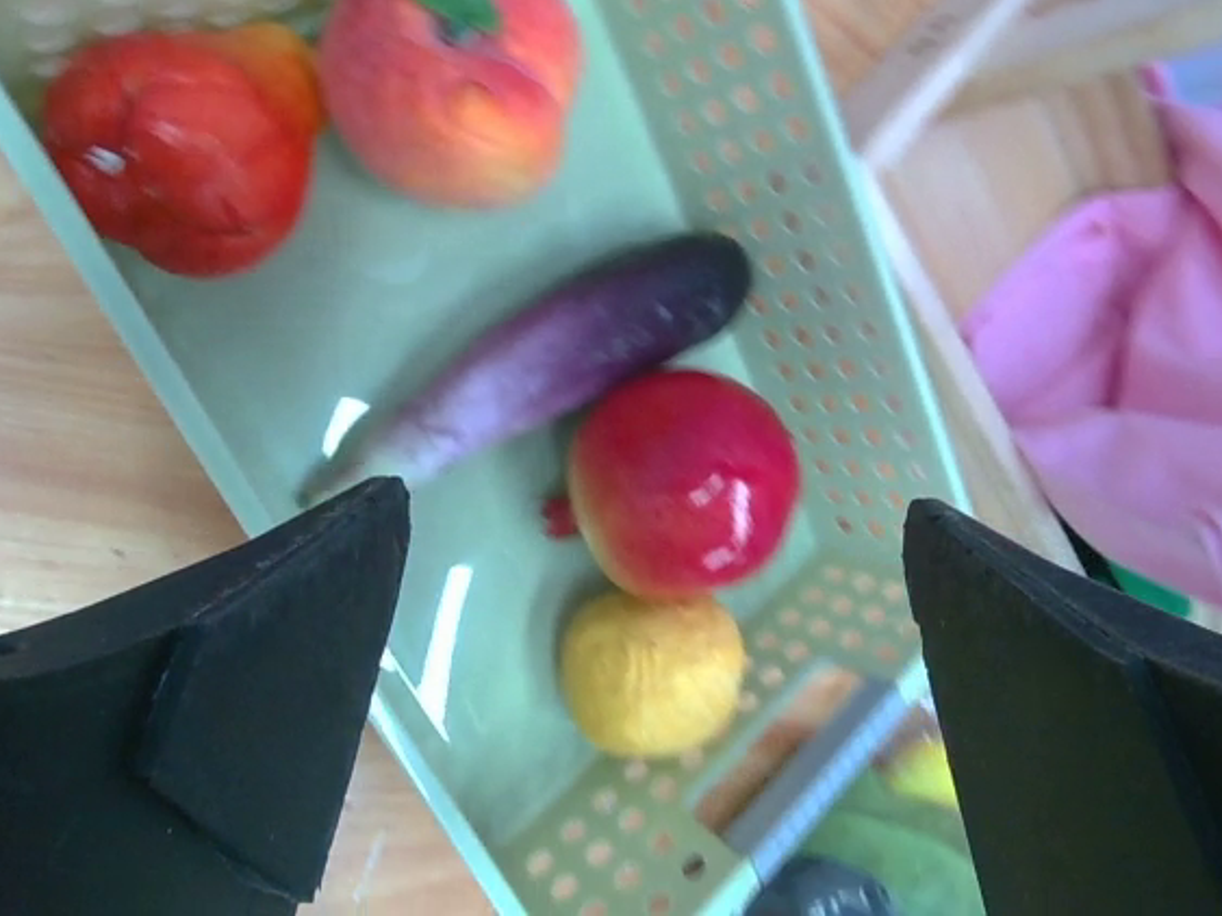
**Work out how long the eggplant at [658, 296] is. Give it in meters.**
0.167 metres

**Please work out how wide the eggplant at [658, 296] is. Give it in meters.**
0.034 metres

